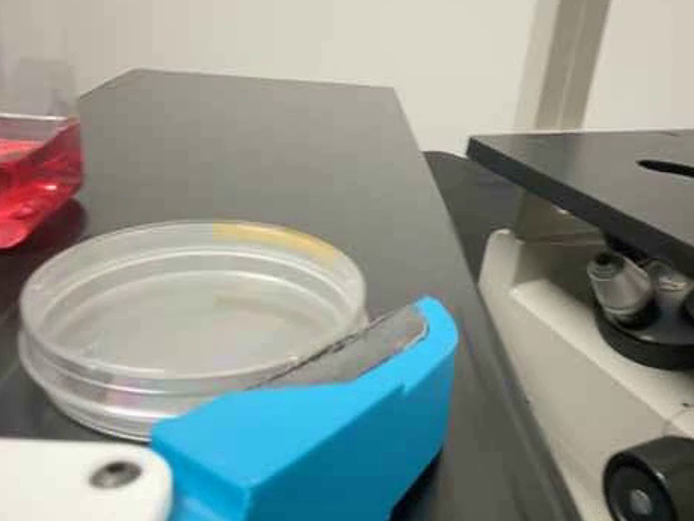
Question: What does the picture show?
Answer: A blue gripper finger is next to a clear petri dish on a dark bench, with a microscope to the right.

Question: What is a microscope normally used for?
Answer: Viewing very small things magnified.

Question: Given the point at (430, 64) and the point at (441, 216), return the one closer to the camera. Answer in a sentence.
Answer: In the depth comparison of the point at (430, 64) and the point at (441, 216), the closer one is the point at (441, 216).

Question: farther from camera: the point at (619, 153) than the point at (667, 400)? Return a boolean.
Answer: True

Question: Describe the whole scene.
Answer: A clear round dish with a yellowish mark on its rim sits on a dark benchtop, with a blue gripper finger in front of it. A clear container of red liquid is partly visible on the left, and part of a white and black microscope is on the right. The wall behind is pale.

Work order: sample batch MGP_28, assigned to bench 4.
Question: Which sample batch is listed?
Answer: The sample batch listed is MGP_28.

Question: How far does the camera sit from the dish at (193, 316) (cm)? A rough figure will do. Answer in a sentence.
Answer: Looking through the camera, the dish at (193, 316) is about 21 cm away.

